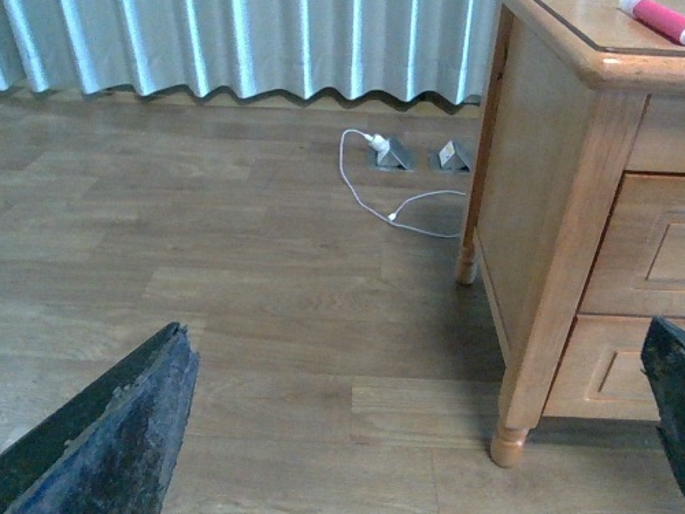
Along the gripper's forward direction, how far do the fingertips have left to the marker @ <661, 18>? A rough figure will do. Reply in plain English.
360 mm forward.
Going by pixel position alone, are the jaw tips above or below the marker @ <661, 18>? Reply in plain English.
The jaw tips appear below the marker @ <661, 18> in the camera image.
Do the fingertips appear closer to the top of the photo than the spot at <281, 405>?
Yes.
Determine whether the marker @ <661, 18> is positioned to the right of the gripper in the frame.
yes
